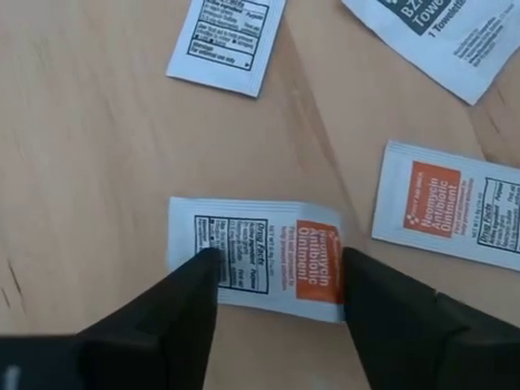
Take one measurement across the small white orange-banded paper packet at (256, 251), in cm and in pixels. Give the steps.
Real size ≈ 3.2 cm
Endpoints: (254, 308), (258, 201)
Size in pixels = sqrt((258 - 254)^2 + (308 - 201)^2) = 107 px
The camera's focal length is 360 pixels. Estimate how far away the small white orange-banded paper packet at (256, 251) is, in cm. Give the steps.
Depth = focal length * real size / size in pixels = 360 * 3.2 / 107 = 10.8 cm
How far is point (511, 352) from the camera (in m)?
0.045
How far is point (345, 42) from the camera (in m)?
0.120
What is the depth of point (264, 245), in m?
0.108
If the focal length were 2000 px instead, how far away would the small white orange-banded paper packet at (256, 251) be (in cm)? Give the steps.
Depth = focal length * real size / size in pixels = 2000 * 3.2 / 107 = 59.8 cm
